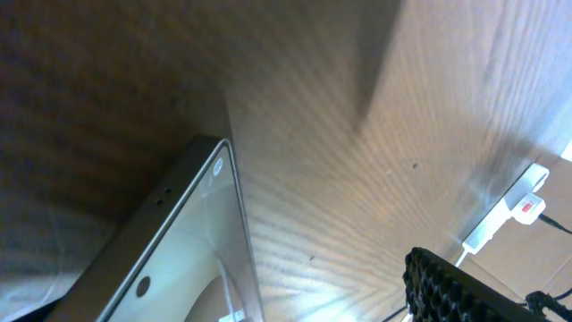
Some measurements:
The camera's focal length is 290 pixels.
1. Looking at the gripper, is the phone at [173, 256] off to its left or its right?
Left, that's it.
